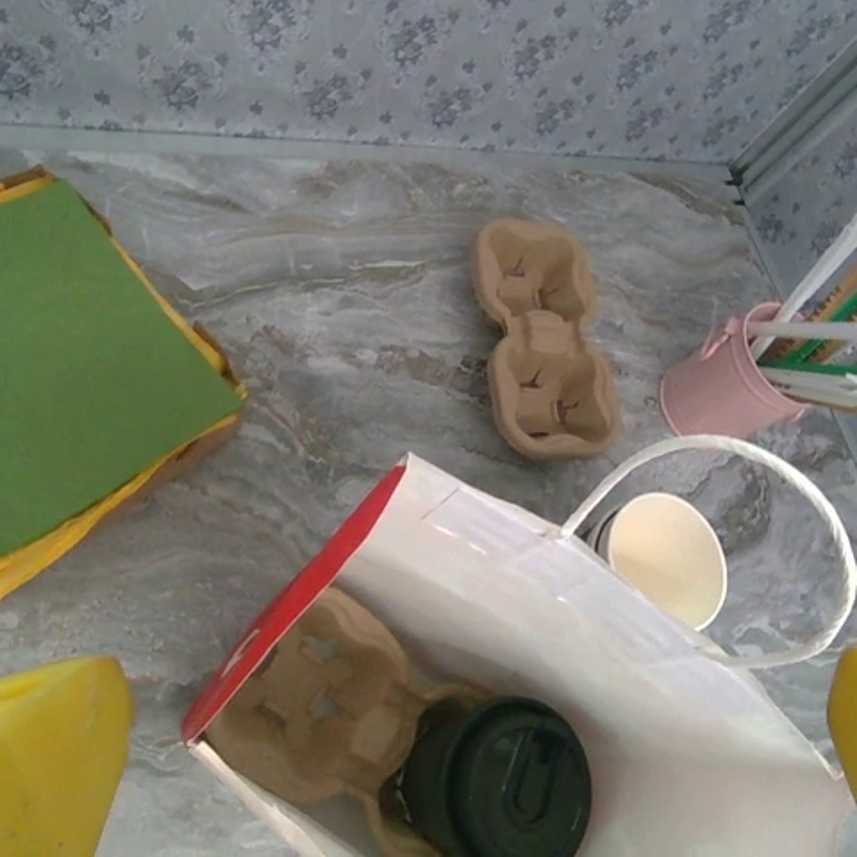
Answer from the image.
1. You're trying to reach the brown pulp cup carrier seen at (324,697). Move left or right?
left
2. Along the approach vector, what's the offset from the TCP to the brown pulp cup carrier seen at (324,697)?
9.7 inches
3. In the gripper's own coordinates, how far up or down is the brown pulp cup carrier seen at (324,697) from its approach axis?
10.3 inches down
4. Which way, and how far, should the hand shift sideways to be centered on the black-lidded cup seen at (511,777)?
0.8 inches to the right
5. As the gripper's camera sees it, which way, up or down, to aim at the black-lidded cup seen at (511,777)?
down
